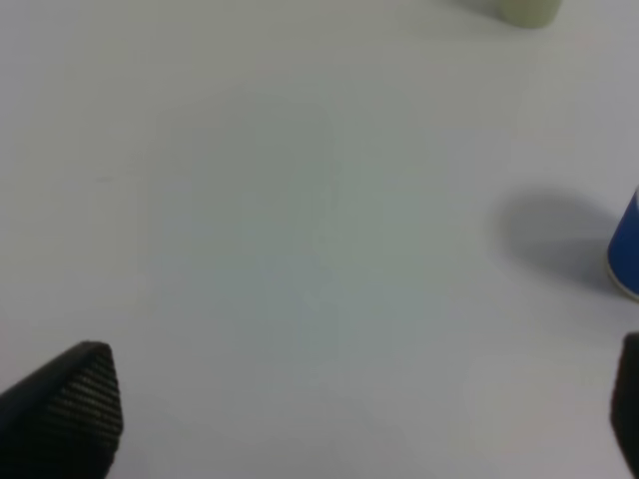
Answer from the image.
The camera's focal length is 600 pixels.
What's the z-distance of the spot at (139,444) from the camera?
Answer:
~257 millimetres.
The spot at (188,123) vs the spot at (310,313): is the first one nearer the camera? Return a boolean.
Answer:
False
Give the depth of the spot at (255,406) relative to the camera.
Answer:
~269 millimetres.
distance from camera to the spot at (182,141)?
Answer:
~367 millimetres.
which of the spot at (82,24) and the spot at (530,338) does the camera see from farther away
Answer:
The spot at (82,24).
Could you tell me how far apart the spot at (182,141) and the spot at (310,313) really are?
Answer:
~142 millimetres.
